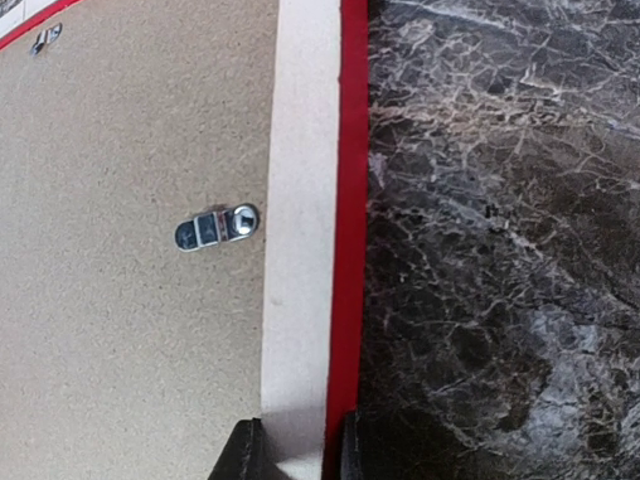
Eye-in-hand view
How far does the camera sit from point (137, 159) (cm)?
12.3 cm
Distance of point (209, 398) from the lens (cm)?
10.9 cm
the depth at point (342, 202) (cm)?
8.9 cm
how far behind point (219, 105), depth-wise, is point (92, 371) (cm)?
2.0 cm
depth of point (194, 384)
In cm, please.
11.2 cm
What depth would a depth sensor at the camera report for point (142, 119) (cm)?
12.3 cm
